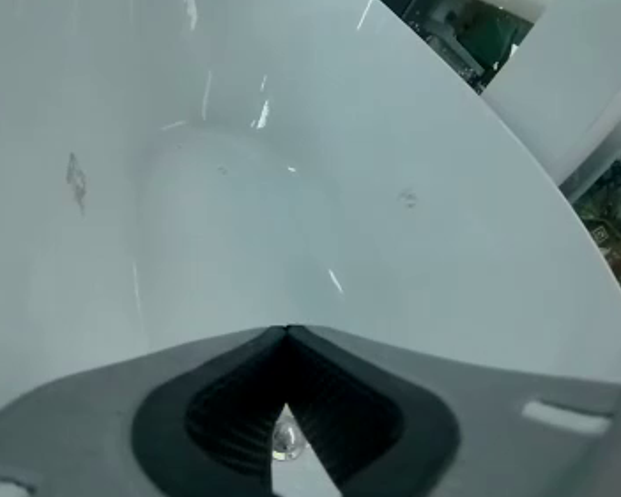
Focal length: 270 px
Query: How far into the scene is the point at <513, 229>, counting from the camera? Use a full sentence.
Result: The distance from the camera to the point at <513, 229> is 35.2cm.
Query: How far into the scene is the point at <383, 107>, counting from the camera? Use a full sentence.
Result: The distance from the camera to the point at <383, 107> is 51.8cm.
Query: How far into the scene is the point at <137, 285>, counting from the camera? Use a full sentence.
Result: The distance from the camera to the point at <137, 285> is 36.5cm.
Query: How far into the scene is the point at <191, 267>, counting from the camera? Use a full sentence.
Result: The distance from the camera to the point at <191, 267> is 44.9cm.
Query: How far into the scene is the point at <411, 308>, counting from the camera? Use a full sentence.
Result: The distance from the camera to the point at <411, 308> is 47.2cm.
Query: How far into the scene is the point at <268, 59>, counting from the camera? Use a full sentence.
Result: The distance from the camera to the point at <268, 59> is 57.5cm.
